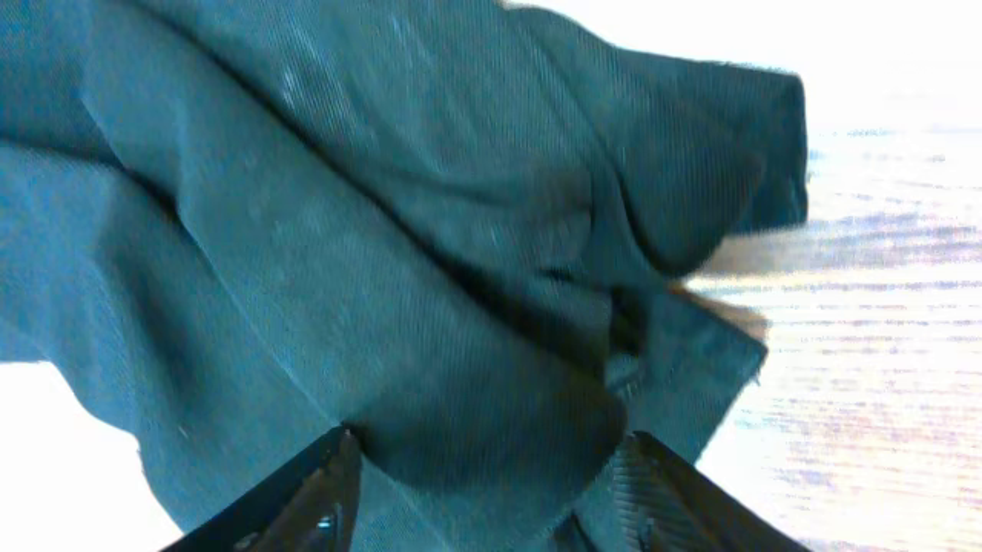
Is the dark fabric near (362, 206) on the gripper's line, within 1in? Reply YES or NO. NO
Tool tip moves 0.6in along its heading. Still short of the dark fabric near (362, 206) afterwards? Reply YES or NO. YES
